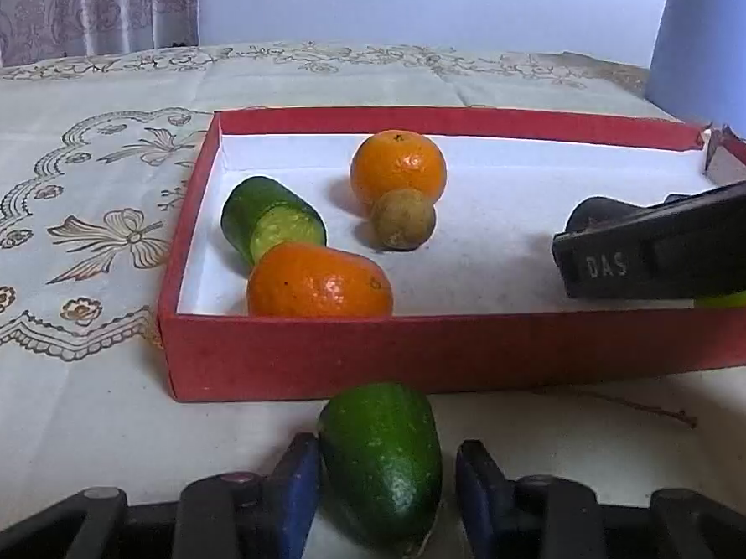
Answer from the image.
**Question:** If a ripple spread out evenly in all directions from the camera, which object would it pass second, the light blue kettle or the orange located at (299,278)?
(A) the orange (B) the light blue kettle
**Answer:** B

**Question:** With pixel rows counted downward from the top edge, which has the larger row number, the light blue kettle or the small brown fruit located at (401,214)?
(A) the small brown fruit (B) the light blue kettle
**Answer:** A

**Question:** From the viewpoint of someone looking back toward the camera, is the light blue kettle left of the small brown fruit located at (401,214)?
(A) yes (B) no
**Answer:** A

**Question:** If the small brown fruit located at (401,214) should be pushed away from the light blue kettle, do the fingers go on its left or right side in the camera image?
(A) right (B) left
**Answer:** A

